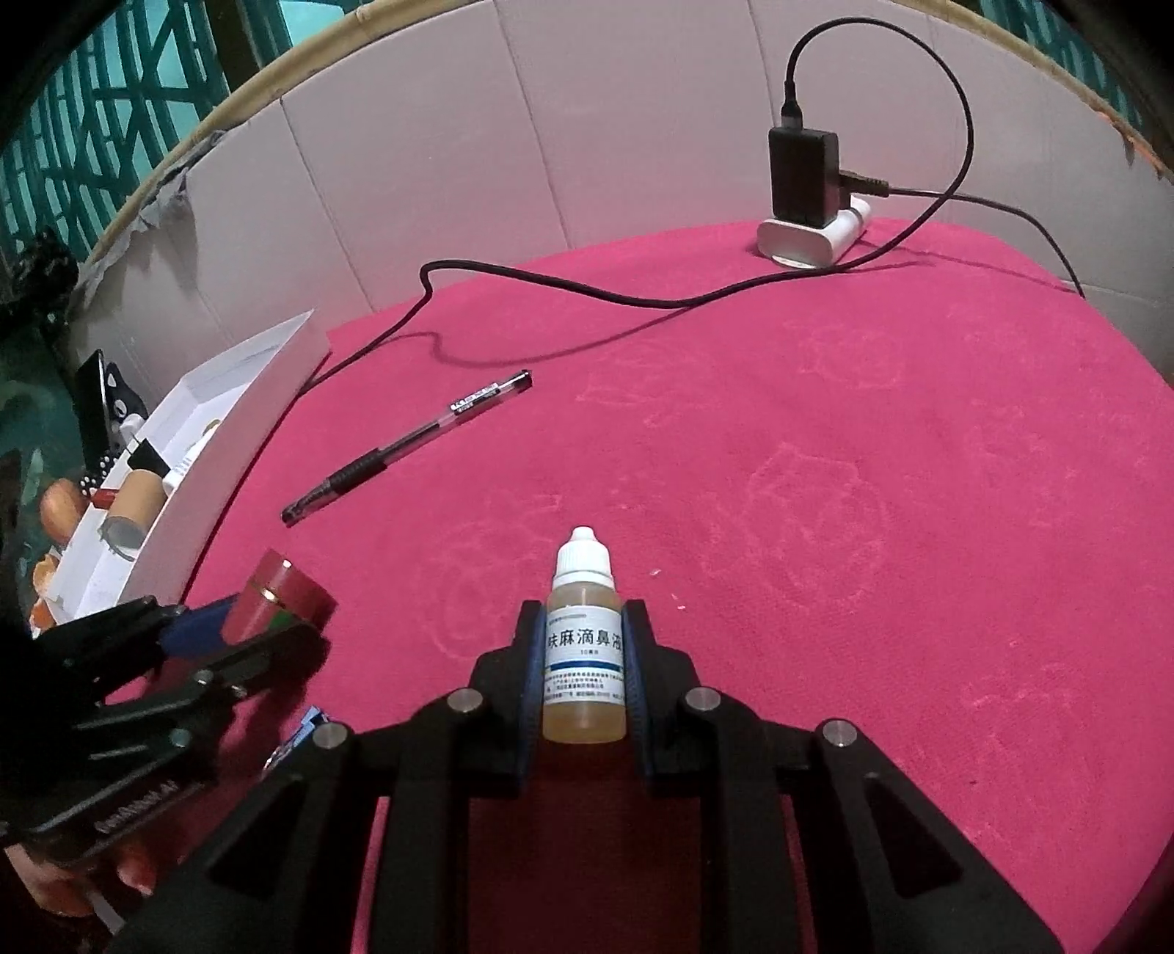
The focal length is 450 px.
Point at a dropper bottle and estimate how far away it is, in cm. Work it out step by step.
Position in the image: (585, 634)
Endpoints: (546, 635), (621, 635)
Apparent span = 621 − 546 = 75 px
True span ≈ 1.9 cm
Distance from the camera = focal length × true span ÷ apparent span = 450 × 1.9 ÷ 75 = 11.4 cm
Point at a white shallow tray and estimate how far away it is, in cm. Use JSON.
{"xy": [263, 372], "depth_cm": 24.8}
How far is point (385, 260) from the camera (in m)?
0.341
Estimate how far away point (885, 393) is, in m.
0.162
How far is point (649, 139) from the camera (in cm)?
27.2
